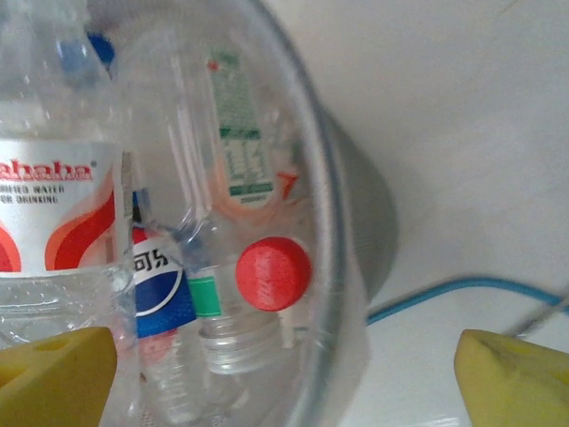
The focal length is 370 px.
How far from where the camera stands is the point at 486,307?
1.087ft

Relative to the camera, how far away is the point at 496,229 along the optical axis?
329 millimetres

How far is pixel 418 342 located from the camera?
1.167ft

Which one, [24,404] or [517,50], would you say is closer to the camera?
[24,404]

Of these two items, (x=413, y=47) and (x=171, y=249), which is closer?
(x=171, y=249)

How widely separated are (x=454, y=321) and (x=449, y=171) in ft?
0.46

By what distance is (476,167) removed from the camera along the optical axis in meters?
0.34

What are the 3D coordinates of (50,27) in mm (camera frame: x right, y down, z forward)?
(-114, -91, 177)

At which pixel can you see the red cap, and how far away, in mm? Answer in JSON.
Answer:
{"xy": [273, 274], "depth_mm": 145}

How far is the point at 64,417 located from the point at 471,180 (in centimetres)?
34.9

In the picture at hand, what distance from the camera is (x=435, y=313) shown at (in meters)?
0.35

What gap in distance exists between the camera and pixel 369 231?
0.38 m

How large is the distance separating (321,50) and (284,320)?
0.33 metres

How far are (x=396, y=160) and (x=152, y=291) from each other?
0.27 metres

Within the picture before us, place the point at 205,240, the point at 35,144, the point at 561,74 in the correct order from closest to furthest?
the point at 35,144
the point at 205,240
the point at 561,74

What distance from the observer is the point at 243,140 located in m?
0.17

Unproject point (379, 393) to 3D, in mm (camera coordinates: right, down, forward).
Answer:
(96, 182, 371)

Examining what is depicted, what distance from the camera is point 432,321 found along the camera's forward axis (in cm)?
35.1

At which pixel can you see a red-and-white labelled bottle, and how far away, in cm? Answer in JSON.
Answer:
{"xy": [49, 215], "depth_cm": 12.8}
